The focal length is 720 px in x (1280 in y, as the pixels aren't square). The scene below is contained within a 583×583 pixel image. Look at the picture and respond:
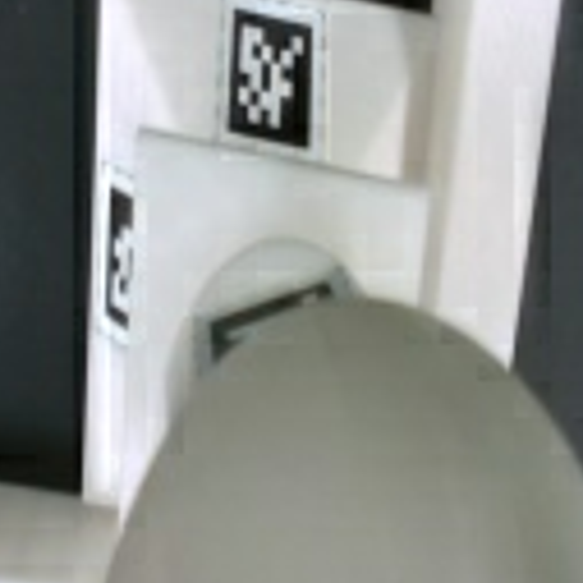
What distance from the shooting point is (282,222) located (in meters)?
0.146

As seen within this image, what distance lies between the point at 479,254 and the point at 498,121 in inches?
0.72

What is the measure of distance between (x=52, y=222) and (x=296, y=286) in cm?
9.1

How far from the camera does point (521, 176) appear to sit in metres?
0.174

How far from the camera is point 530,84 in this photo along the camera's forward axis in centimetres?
17.1

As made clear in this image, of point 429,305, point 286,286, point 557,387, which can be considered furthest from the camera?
point 557,387

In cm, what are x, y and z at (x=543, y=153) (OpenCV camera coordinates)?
(7.1, -2.2, 20.9)

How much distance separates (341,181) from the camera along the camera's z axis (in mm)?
149

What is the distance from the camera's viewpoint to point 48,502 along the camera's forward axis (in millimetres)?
204

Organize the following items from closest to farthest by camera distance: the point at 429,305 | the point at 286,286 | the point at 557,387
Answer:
the point at 286,286, the point at 429,305, the point at 557,387

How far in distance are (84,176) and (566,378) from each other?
14.4cm

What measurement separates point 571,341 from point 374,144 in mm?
74

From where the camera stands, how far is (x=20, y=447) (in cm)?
20.3

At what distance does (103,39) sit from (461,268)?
0.096m

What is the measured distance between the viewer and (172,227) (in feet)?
0.479

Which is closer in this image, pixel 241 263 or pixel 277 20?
pixel 241 263

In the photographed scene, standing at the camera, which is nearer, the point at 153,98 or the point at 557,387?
the point at 153,98

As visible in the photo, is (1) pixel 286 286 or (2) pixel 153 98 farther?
(2) pixel 153 98

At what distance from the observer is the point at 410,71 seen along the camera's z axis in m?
0.192

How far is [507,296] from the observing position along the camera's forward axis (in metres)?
0.179

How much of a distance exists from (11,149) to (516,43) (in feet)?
0.422

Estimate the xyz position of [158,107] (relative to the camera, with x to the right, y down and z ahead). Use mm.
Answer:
(-34, -26, 184)

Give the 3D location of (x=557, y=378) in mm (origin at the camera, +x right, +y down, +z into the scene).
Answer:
(79, 15, 220)
